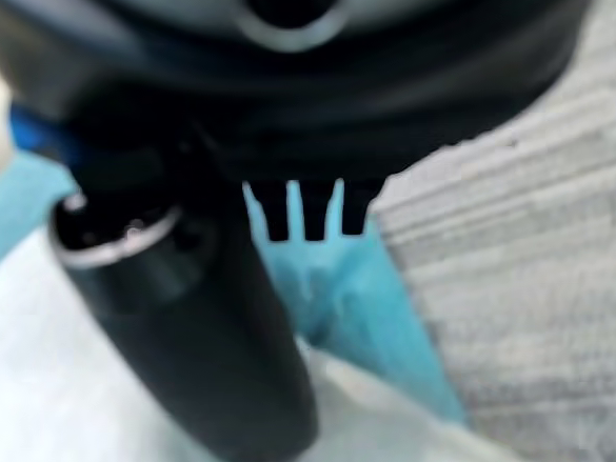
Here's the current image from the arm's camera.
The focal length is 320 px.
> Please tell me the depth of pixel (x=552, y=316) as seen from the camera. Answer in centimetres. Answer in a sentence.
The estimated depth of pixel (x=552, y=316) from the camera is 21.4 centimetres.
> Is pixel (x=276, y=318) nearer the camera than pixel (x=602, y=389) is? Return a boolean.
true
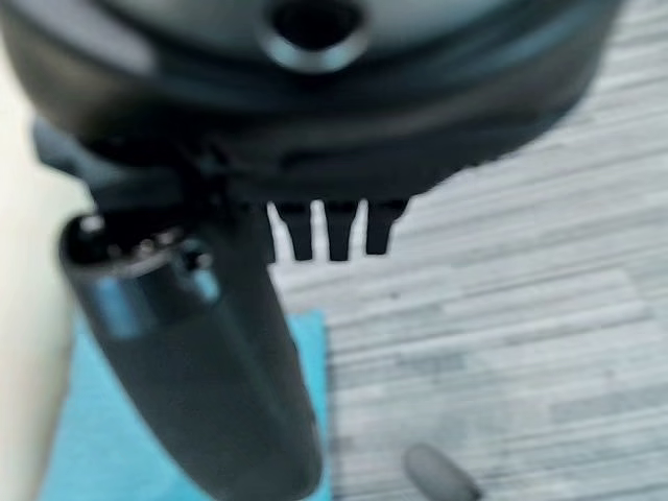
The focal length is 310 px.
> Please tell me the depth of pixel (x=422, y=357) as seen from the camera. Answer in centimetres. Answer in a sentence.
The estimated depth of pixel (x=422, y=357) from the camera is 56.5 centimetres.
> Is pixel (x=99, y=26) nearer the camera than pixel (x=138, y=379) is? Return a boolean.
true
